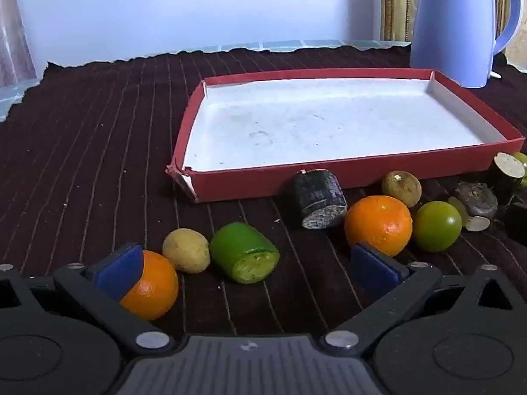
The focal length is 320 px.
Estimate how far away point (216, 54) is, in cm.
59.2
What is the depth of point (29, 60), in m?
0.965
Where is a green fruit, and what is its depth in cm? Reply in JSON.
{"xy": [436, 220], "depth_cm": 17.3}
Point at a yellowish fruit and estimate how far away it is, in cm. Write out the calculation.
Location: (185, 247)
Edge pixels: (163, 242), (210, 258)
Span in pixels = √((210 − 163)² + (258 − 242)²) = 50 px
True span ≈ 2.9 cm
Depth = focal length × true span / span in pixels = 320 × 2.9 / 50 = 18.6 cm
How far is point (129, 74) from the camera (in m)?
0.545
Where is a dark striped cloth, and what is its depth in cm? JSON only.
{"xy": [65, 181], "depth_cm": 27.8}
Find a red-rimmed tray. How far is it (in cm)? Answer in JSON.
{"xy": [250, 131], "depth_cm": 32.7}
